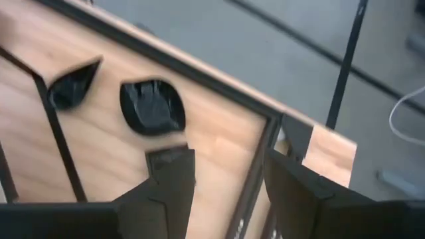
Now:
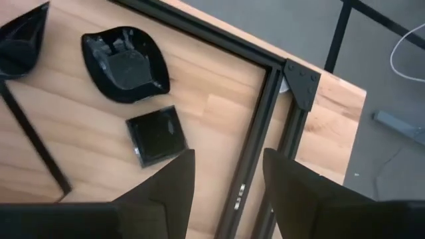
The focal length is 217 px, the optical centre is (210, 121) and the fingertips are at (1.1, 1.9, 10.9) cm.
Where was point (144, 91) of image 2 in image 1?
[163, 128]
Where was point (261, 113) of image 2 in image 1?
[261, 156]
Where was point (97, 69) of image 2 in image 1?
[129, 108]
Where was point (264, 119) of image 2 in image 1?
[263, 162]
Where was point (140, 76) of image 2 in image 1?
[162, 116]
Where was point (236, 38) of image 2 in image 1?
[243, 91]
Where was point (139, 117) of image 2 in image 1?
[156, 150]
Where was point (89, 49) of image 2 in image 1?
[127, 93]
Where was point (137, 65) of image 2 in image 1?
[161, 108]
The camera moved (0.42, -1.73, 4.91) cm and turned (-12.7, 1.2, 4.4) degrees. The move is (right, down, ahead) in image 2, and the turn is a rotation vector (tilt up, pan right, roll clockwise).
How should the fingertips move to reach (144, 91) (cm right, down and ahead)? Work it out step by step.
Match in image 1: (163, 128)
Lens distortion: small, but the point shifts too little to triangulate reliably
Depth by eye: about 27.2 cm
Right of the camera = (x - centre x) * depth / focal length = (144 - 210) * 27.2 / 217 = -8.3 cm
Down from the camera = (y - centre y) * depth / focal length = (91 - 121) * 27.2 / 217 = -3.8 cm
Offset = (right, down, depth) - fingertips = (-8.3, -3.8, 27.2) - (1.1, 1.9, 10.9) = (-9.4, -5.7, 16.3) cm
If I closed now, would that point be between the fingertips? no
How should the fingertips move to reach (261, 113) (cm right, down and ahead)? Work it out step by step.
Match in image 1: (261, 156)
Lens distortion: small
With the camera's turn undone = (261, 156) rotated by (12.7, -1.2, -4.4) degrees = (256, 104)
Disparity in y = 104 - 113 = -9 px, too small to triangulate
Depth by eye: about 30.5 cm
Right of the camera = (x - centre x) * depth / focal length = (261 - 210) * 30.5 / 217 = 7.2 cm
Down from the camera = (y - centre y) * depth / focal length = (113 - 121) * 30.5 / 217 = -1.1 cm
Offset = (right, down, depth) - fingertips = (7.2, -1.1, 30.5) - (1.1, 1.9, 10.9) = (6.1, -3.0, 19.6) cm
If I closed now, would that point be between the fingertips? no
